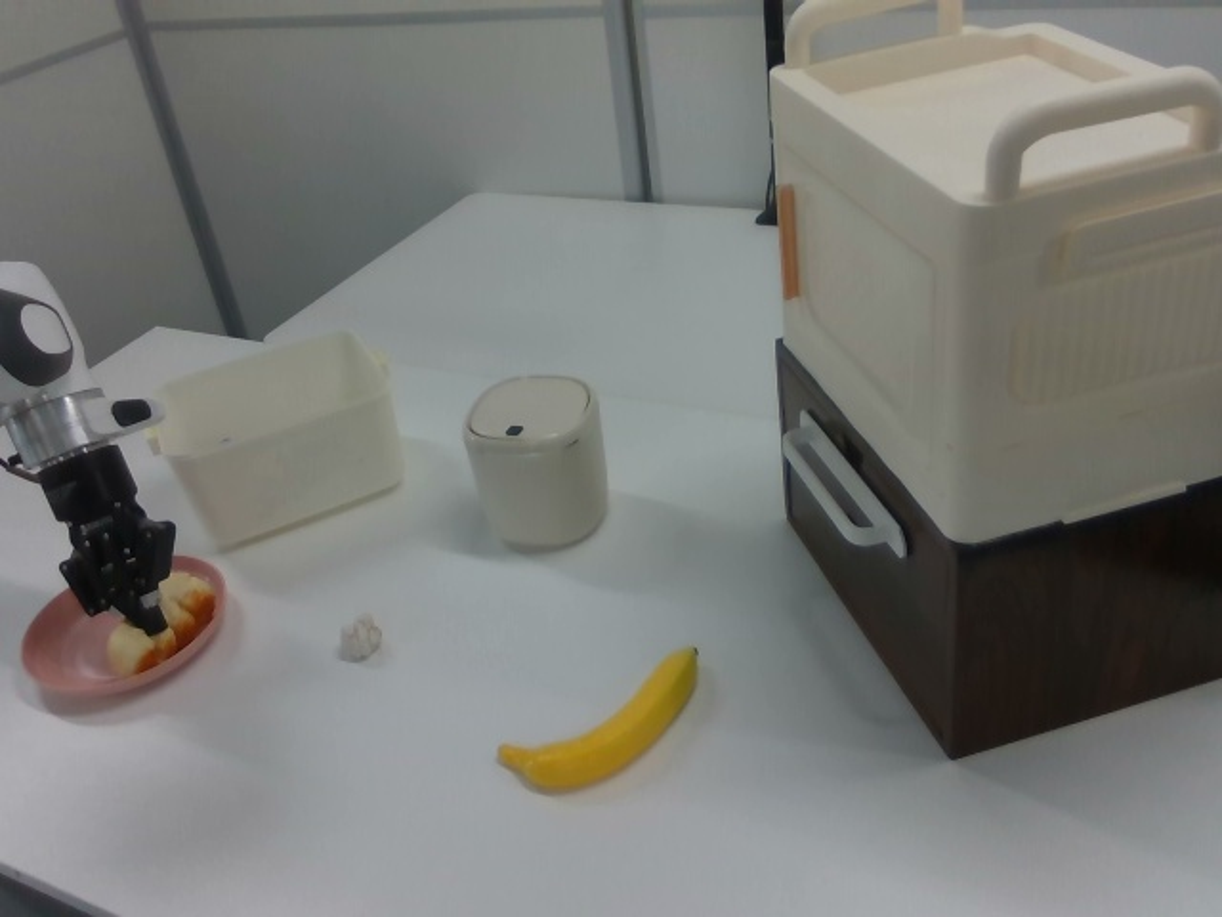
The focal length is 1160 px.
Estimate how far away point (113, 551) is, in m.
1.06
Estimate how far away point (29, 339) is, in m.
0.96
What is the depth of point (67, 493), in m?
1.04
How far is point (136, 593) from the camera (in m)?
1.07
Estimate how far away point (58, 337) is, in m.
1.00
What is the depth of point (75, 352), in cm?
106.3
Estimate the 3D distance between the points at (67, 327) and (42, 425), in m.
0.10
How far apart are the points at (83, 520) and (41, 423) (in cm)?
10.2
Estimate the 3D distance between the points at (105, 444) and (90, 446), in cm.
1.9
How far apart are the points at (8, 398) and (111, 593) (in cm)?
21.1
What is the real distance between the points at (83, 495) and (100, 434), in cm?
5.7
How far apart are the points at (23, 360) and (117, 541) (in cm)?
19.4
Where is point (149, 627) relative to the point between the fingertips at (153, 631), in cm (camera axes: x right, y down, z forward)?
0.2, -0.6, -1.4
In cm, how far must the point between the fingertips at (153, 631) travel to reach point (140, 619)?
1.7
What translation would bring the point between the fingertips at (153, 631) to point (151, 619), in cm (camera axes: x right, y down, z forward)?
0.3, -1.2, -1.1
